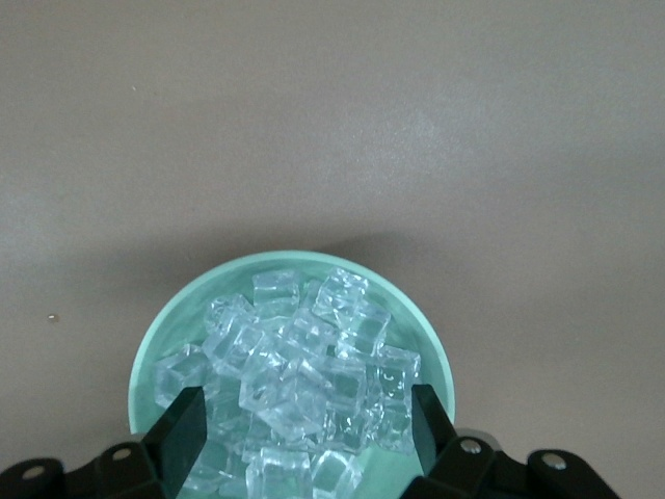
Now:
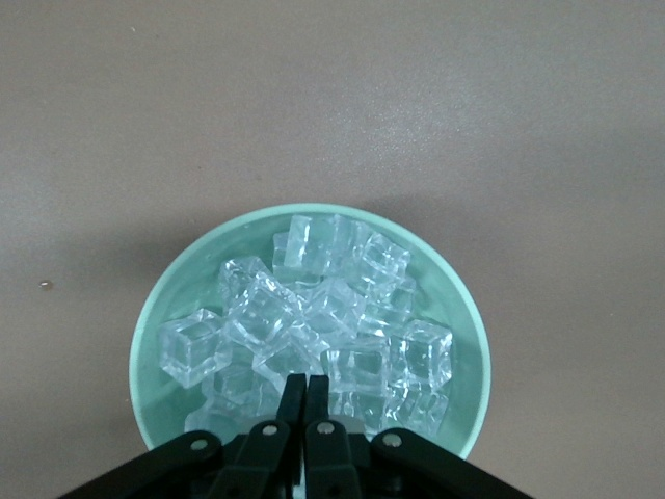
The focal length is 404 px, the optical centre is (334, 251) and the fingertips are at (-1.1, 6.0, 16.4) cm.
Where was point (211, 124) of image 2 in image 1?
[204, 170]
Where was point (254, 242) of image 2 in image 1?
[237, 281]
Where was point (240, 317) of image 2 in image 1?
[223, 352]
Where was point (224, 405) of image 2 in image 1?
[215, 431]
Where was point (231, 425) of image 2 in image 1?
[222, 450]
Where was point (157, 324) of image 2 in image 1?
[152, 361]
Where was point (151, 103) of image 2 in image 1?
[149, 153]
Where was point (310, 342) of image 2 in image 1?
[284, 372]
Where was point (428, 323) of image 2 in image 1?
[399, 349]
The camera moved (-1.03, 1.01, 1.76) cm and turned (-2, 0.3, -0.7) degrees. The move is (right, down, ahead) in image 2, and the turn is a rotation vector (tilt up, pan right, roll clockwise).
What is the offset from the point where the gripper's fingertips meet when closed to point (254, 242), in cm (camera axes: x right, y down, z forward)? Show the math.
In image 1: (237, 281)
Lens distortion: small
Without the rotation = (237, 281) rotated by (2, -0.3, 0.7) degrees = (235, 266)
Parallax in y = 266 − 242 = 24 px
Pixels from centre = 266 − 251 = 15 px
Depth = (focal length × move down − pixels from centre × move ahead) ÷ parallax = (404 × 1.01 − 15 × 1.76) ÷ 24 = (408.04 − 26.4) ÷ 24 = 381.64 ÷ 24 = 15.9 cm
Right of the camera = (x − centre x) × depth ÷ focal length = (254 − 334) × 15.9 ÷ 404 = -3.1 cm
Down from the camera = (y − centre y) × depth ÷ focal length = (242 − 251) × 15.9 ÷ 404 = -0.4 cm
Offset = (right, down, depth) − fingertips = (-3.1, -0.4, 15.9) − (-1.1, 6.0, 16.4) = (-2.0, -6.4, -0.5) cm
Between the fingers? no
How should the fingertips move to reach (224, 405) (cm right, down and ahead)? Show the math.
In image 1: (215, 431)
Lens distortion: small, but the point shifts too little to triangulate reliably
Estimated depth ≈ 17.0 cm
Right of the camera = (x − centre x) × depth ÷ focal length = (224 − 334) × 17.0 ÷ 404 = -4.6 cm
Down from the camera = (y − centre y) × depth ÷ focal length = (405 − 251) × 17.0 ÷ 404 = 6.5 cm
Offset = (right, down, depth) − fingertips = (-4.6, 6.5, 17.0) − (-1.1, 6.0, 16.4) = (-3.5, 0.5, 0.6) cm
Between the fingers? maybe
